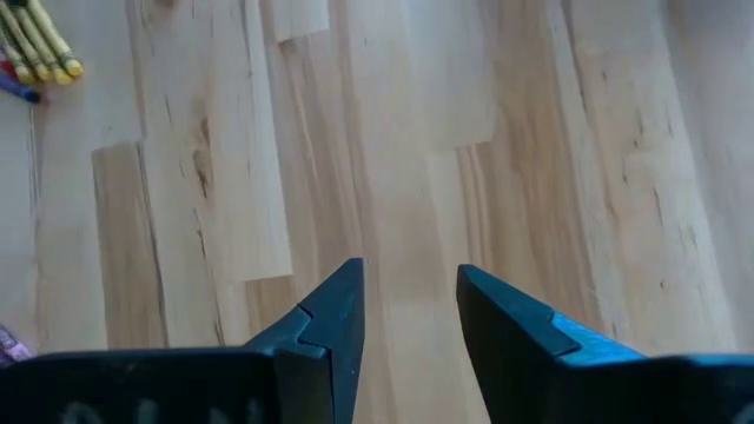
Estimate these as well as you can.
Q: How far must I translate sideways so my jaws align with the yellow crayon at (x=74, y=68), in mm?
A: My estimate is 222 mm to the left.
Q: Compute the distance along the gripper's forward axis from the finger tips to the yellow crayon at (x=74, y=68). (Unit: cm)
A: 18 cm in the pointing direction.
